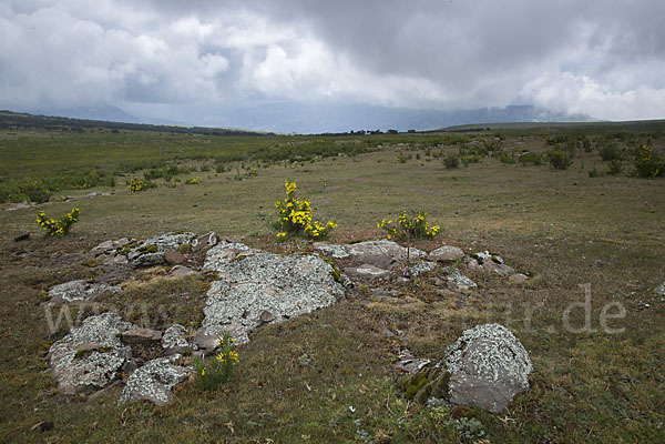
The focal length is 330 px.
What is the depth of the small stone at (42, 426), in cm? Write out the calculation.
Endpoints: (30, 427), (53, 427)
True size: about 25.8 cm
Size in pixels = 53 - 30 = 23 px
Depth = focal length * true size / size in pixels = 330 * 25.8 / 23 = 370.2 cm
